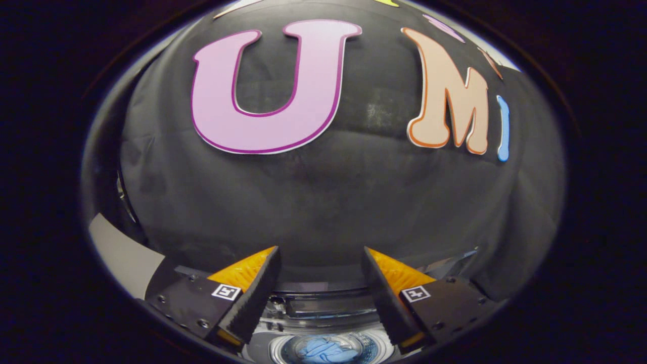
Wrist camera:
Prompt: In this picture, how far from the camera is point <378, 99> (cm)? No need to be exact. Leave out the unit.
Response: 21

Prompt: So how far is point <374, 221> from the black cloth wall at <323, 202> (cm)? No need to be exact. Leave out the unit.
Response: 12

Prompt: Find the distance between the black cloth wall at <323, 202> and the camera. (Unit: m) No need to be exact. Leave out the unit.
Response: 0.30

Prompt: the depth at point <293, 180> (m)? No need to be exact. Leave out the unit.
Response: 0.27

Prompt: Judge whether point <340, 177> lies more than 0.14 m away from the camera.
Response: Yes

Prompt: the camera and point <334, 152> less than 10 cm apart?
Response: No

